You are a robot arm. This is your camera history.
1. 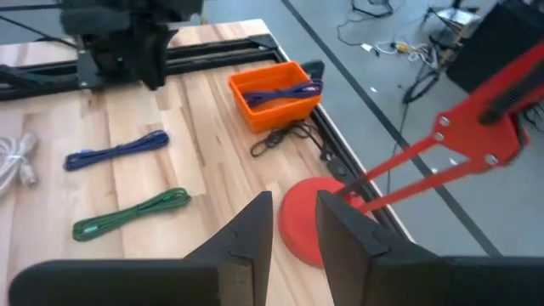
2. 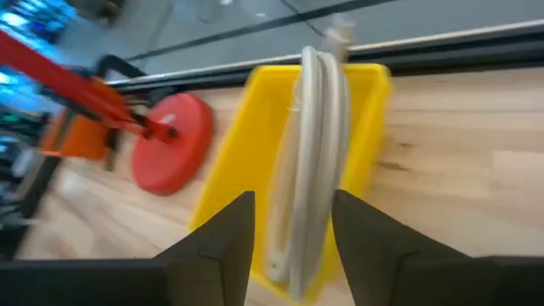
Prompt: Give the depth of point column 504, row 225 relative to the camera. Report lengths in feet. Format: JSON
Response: {"value_ft": 0.5}

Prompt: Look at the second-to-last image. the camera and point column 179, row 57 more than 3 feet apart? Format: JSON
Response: {"value": false}

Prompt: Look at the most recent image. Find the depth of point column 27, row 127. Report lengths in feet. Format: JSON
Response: {"value_ft": 11.2}

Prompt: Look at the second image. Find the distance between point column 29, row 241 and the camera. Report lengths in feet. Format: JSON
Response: {"value_ft": 1.9}

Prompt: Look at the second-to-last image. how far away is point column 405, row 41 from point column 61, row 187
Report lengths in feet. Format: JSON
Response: {"value_ft": 9.3}

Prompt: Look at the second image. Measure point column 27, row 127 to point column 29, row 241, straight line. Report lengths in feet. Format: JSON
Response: {"value_ft": 12.6}

